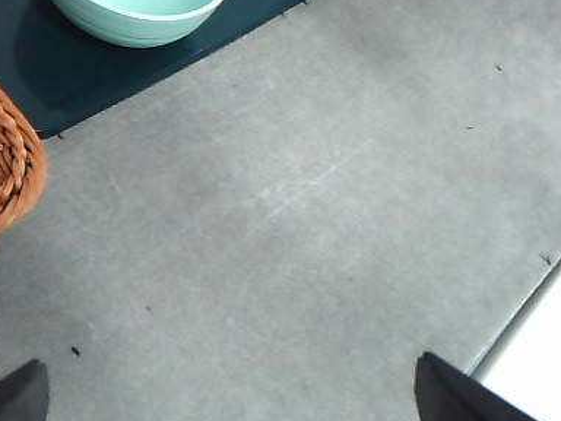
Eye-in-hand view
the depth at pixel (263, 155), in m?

0.415

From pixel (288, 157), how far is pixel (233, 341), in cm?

12.8

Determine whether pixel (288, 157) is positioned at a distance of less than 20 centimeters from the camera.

No

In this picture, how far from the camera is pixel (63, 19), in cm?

39.8

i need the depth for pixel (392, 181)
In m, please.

0.445

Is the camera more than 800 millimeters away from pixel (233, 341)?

No

